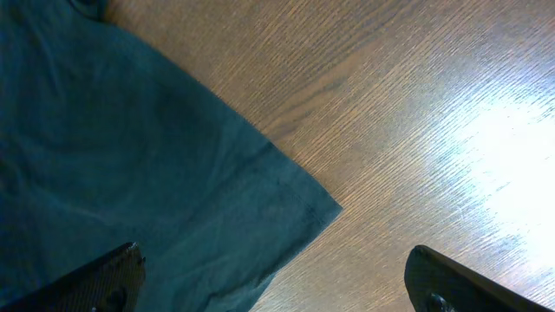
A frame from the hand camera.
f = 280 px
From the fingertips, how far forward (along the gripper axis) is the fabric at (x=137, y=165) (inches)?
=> Estimated 6.7 inches.
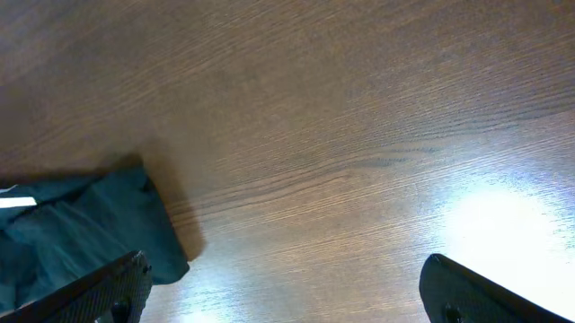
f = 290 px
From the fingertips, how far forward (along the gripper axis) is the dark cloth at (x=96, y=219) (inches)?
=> Estimated 9.2 inches.
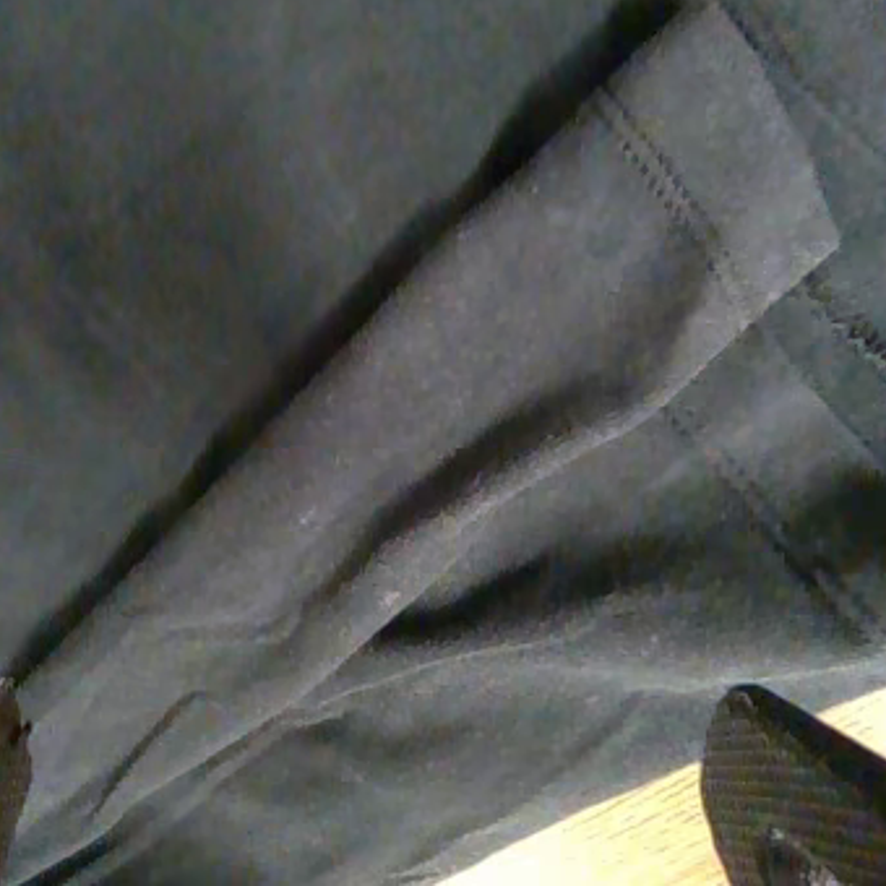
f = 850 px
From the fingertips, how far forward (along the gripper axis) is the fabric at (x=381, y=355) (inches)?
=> Estimated 3.7 inches.
